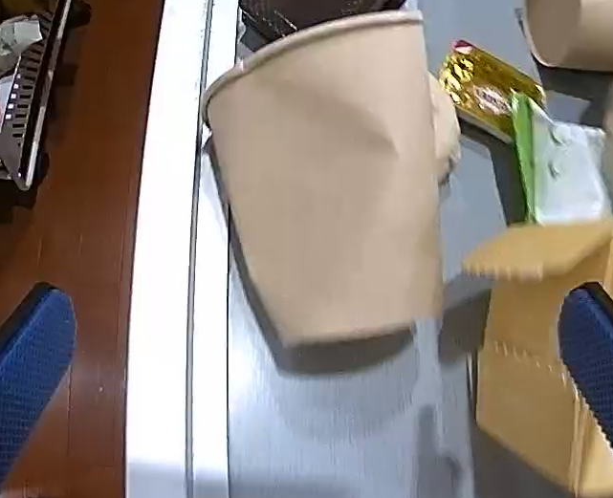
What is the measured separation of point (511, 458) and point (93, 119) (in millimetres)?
959

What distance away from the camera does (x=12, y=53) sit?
28.93 inches

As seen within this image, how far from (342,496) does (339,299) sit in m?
0.078

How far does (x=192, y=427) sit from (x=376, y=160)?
10.6 centimetres

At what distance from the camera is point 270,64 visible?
0.170 metres

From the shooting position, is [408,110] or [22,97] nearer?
[408,110]

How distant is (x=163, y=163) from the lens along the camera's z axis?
199mm

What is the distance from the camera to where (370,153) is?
0.522ft

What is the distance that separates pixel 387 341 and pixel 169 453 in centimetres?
8.7

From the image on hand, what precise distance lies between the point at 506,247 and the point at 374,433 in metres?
0.079

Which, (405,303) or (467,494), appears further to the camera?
(467,494)

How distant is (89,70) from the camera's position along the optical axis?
3.332 feet

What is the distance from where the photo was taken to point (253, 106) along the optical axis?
17.8cm

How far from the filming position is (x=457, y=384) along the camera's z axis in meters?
0.210

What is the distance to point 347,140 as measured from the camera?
0.161m

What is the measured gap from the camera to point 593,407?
3.80 inches

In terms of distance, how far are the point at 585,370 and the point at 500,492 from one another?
0.123 meters

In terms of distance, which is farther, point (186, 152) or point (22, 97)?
point (22, 97)

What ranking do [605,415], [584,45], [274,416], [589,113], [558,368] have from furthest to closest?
[589,113] → [584,45] → [274,416] → [558,368] → [605,415]

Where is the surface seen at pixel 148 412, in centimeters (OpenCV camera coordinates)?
(-4.8, 5.2, 17.2)

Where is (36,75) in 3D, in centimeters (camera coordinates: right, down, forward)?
(-43.3, -26.0, 83.8)

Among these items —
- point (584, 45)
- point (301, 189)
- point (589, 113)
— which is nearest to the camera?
point (301, 189)

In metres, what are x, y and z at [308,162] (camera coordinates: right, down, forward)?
(0.001, -0.025, 0.169)
